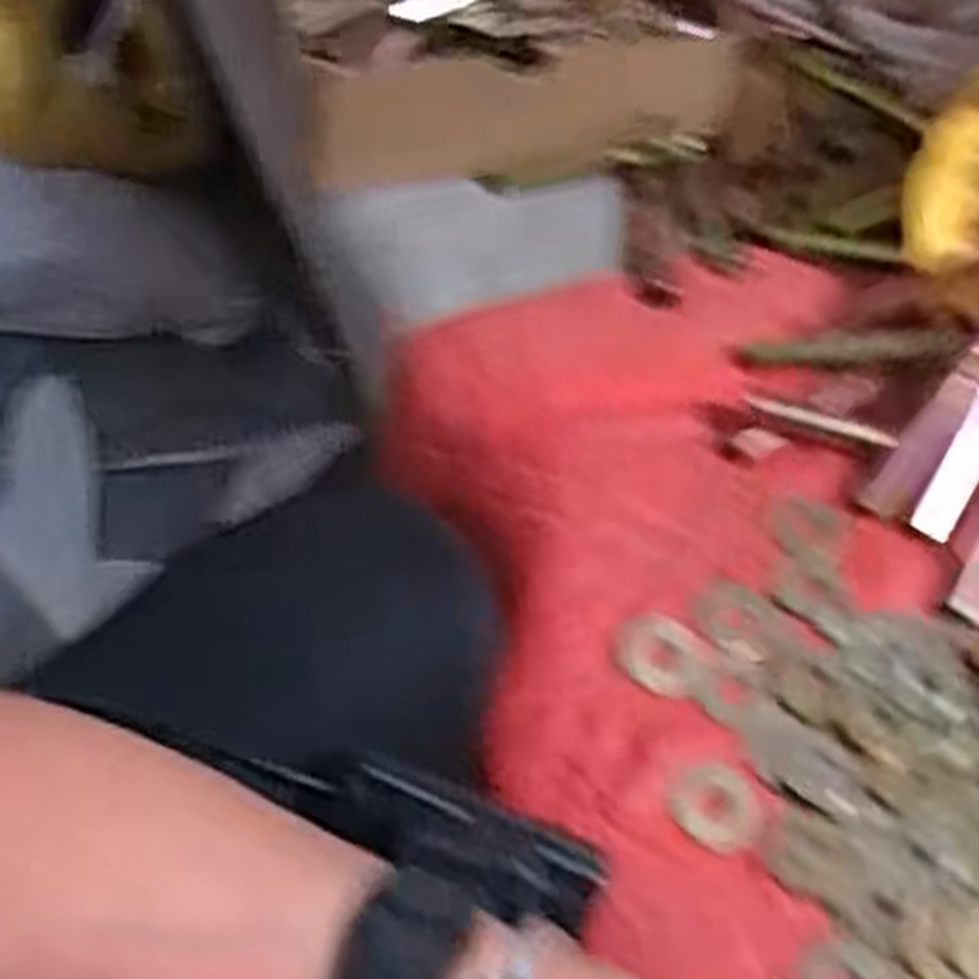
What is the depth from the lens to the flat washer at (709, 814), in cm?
40.2
